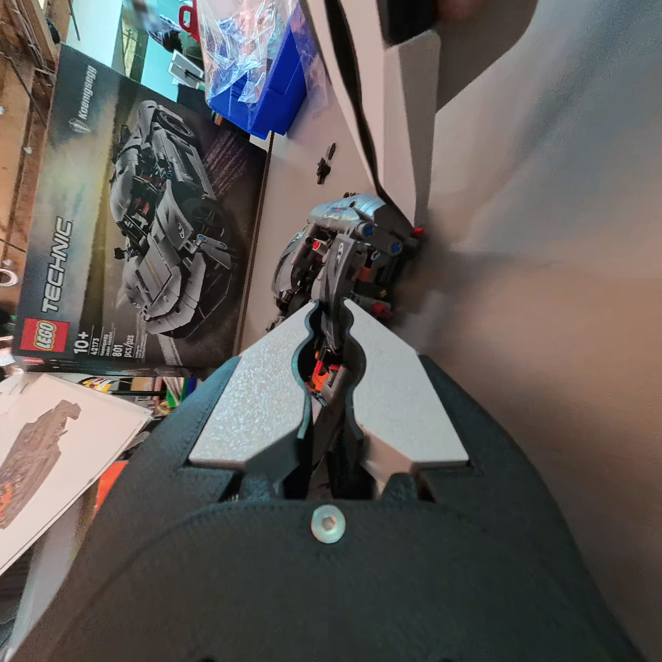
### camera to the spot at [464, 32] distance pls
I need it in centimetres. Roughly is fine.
Approximately 8 centimetres.

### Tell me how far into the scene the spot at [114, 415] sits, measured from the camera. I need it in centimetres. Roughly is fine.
Around 30 centimetres.

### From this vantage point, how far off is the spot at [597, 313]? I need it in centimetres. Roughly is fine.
Around 10 centimetres.

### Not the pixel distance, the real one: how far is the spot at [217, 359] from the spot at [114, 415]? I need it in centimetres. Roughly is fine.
It comes to 18 centimetres.

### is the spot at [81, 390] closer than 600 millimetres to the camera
Yep.

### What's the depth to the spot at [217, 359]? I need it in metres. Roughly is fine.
The camera is 0.47 metres from the spot at [217, 359].

